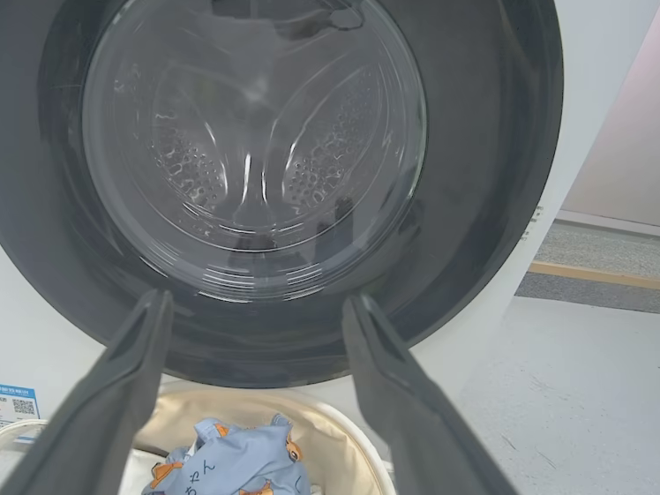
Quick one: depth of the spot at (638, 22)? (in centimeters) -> roughly 37.4cm
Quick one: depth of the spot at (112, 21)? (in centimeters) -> roughly 32.8cm
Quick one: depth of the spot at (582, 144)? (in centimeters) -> roughly 42.2cm
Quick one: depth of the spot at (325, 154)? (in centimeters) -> roughly 42.1cm
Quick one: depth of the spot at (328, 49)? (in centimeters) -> roughly 36.7cm
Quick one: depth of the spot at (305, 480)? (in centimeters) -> roughly 42.7cm
